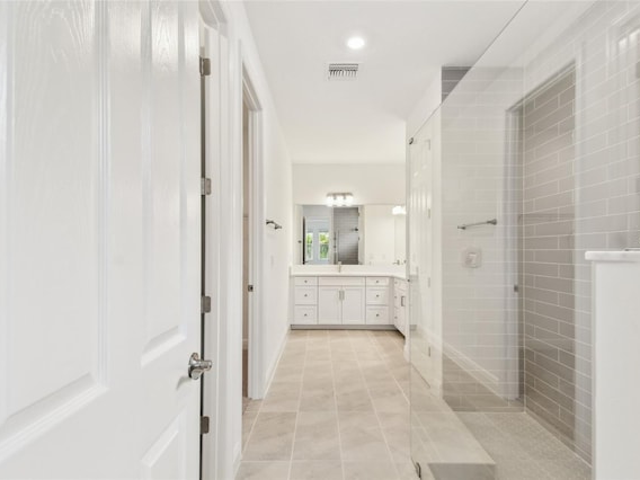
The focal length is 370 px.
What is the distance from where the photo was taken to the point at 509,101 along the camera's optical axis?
2.04 m

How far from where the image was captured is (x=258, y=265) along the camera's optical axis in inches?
111

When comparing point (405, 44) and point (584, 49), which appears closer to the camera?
point (584, 49)

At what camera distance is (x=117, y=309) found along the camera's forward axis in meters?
0.58

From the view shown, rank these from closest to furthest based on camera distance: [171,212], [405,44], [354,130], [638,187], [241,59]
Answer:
[171,212], [638,187], [241,59], [405,44], [354,130]

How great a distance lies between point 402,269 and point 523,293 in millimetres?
3883

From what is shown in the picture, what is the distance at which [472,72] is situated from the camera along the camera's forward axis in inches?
91.9

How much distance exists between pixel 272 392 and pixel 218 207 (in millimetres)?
1893

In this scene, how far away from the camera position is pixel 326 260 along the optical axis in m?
5.95

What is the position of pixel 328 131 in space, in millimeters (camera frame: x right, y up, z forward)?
(99, 1314, 4507)

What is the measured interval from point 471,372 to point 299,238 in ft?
13.4

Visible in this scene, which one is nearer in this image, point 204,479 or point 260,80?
point 204,479

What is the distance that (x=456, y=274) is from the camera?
240cm

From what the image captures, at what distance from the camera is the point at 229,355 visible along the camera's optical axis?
1753mm

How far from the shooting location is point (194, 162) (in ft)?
3.09

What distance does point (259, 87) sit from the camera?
2793mm

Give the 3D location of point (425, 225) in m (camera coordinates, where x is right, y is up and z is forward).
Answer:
(0.83, 0.11, 2.97)

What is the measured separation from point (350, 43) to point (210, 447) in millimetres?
2602

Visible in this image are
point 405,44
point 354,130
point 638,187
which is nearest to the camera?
point 638,187

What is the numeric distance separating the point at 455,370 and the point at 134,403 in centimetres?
208

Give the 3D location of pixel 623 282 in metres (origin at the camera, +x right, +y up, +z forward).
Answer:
(0.71, -0.10, 0.89)

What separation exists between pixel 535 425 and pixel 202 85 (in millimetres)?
2146

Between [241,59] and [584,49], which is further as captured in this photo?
[241,59]
